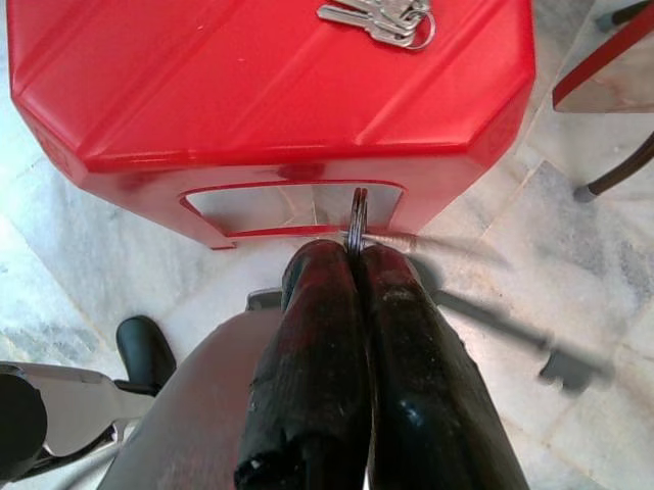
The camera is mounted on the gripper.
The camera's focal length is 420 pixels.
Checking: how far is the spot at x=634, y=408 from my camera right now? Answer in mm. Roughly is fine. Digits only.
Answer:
629
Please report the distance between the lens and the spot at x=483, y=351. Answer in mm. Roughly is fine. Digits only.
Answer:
635
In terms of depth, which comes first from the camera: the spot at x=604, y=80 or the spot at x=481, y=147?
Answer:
spot at x=481, y=147
